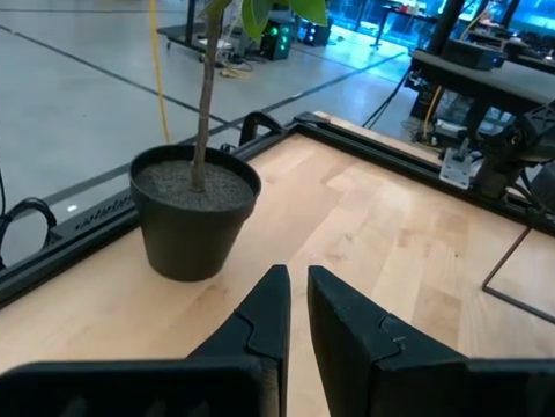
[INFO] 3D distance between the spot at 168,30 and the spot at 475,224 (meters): 4.788
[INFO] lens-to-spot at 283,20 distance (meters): 4.738
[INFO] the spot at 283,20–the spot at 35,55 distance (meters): 2.888
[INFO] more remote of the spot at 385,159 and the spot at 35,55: spot at 35,55
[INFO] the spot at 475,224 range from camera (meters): 0.599
